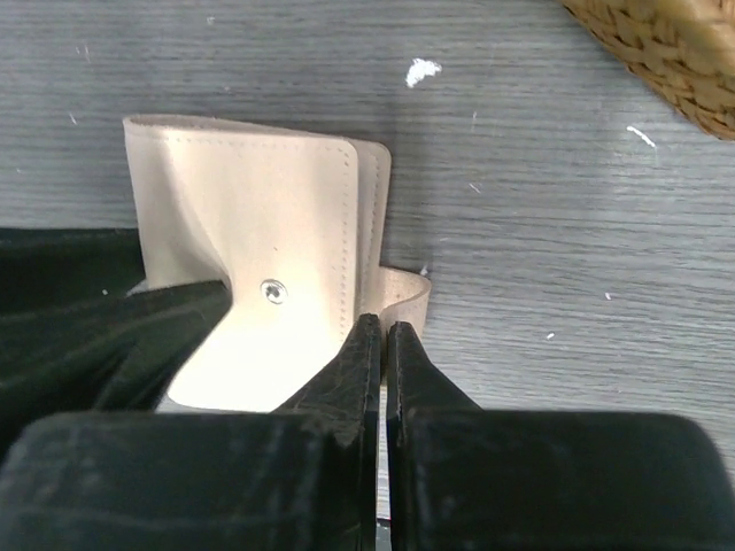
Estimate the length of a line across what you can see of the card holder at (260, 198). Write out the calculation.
True size ≈ 7.8 cm
Edges: (147, 273), (382, 231)
Apparent size = √((382 − 147)² + (273 − 231)²) = 239 px
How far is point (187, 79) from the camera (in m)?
0.153
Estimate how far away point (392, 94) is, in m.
0.146
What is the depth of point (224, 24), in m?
0.144
